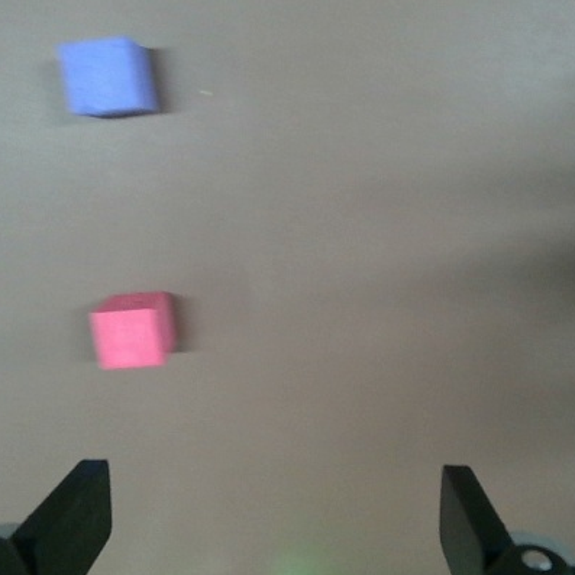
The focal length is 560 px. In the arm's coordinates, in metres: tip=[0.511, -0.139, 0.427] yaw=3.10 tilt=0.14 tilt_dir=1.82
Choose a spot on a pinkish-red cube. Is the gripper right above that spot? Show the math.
Pinkish-red cube: at (131, 328)
Going straight down, the gripper lands at: (284, 252)
Gap right in the picture ≈ -0.151 m
Gap up in the picture ≈ -0.061 m
Picture right, in the arm's axes = (cos(yaw), sin(yaw)) = (cos(3.10), sin(3.10)) = (-0.999, 0.042)
Picture up, in the arm's axes = (-sin(yaw), cos(yaw)) = (-0.042, -0.999)
Move = gap right * picture right + gap up * picture up = -0.151 * (-0.999, 0.042) + (-0.061) * (-0.042, -0.999) = (0.153, 0.055) m
Target = tip + move = (0.511, -0.139) + (0.153, 0.055) = (0.664, -0.084) m
Distance to move = sqrt(0.153^2 + 0.055^2) = 0.163 m
Lined up (within 0.02 m)? 0.163 >= 0.02, so no
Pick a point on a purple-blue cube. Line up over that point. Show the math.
Purple-blue cube: at (106, 71)
Going straight down, the gripper lands at: (284, 252)
Gap right in the picture ≈ -0.150 m
Gap up in the picture ≈ 0.174 m
Picture right, in the arm's axes = (cos(yaw), sin(yaw)) = (cos(3.10), sin(3.10)) = (-0.999, 0.042)
Picture up, in the arm's axes = (-sin(yaw), cos(yaw)) = (-0.042, -0.999)
Move = gap right * picture right + gap up * picture up = -0.150 * (-0.999, 0.042) + 0.174 * (-0.042, -0.999) = (0.143, -0.180) m
Target = tip + move = (0.511, -0.139) + (0.143, -0.180) = (0.654, -0.319) m
Distance to move = sqrt(0.143^2 + (-0.180)^2) = 0.230 m
Already lined up (within 0.02 m)? 0.230 >= 0.02, so no
